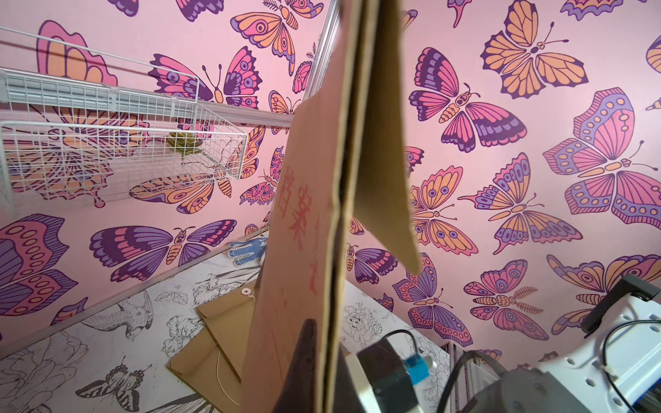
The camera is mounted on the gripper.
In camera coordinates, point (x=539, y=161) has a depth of 55.1 centimetres.
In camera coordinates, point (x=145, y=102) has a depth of 37.6 centimetres.
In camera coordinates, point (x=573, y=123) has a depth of 51.2 centimetres.
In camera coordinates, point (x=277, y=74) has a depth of 64.5 centimetres.
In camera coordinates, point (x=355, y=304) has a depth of 72.7 centimetres.
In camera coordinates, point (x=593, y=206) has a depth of 52.2 centimetres.
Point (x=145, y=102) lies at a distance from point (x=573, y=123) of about 85.3 centimetres.
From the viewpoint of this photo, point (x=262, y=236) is 84.7 centimetres away.
